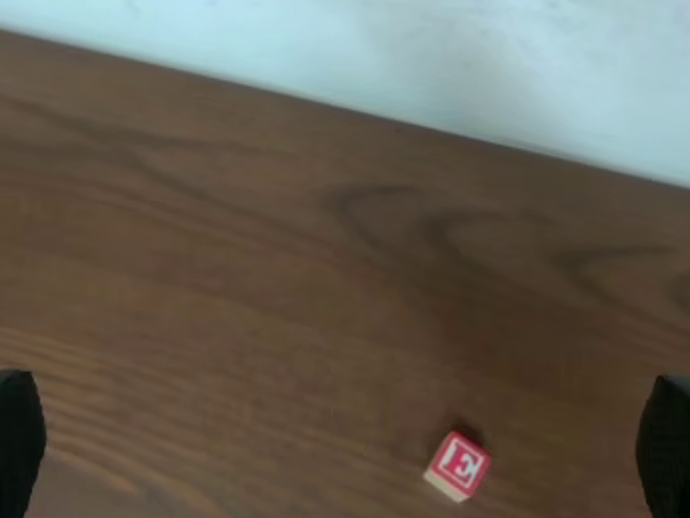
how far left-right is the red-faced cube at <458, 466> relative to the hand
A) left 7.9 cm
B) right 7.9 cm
B) right 7.9 cm
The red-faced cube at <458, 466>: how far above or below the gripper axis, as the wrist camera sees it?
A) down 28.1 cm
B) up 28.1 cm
A) down 28.1 cm
